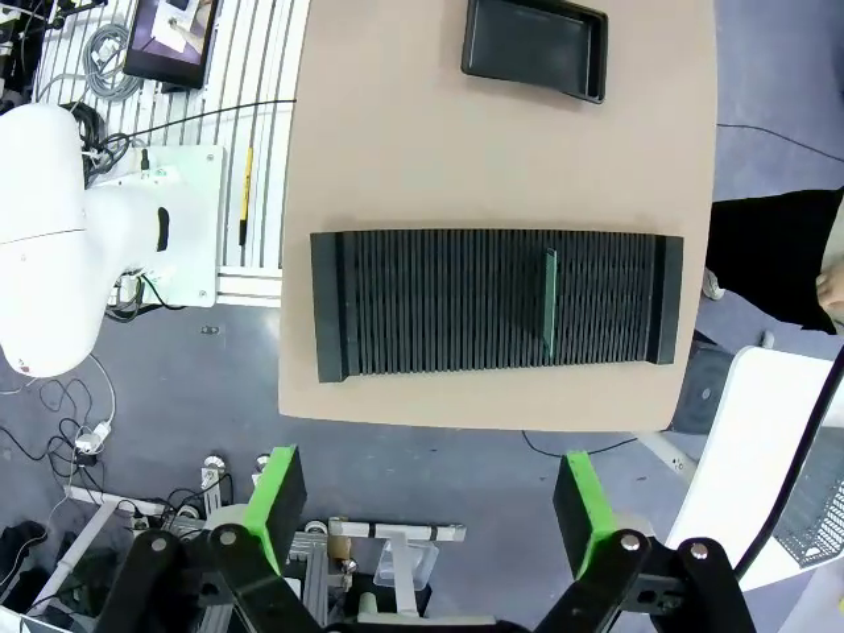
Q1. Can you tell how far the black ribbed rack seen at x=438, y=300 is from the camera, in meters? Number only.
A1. 0.574

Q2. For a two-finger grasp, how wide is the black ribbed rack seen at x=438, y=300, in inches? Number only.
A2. 6.9

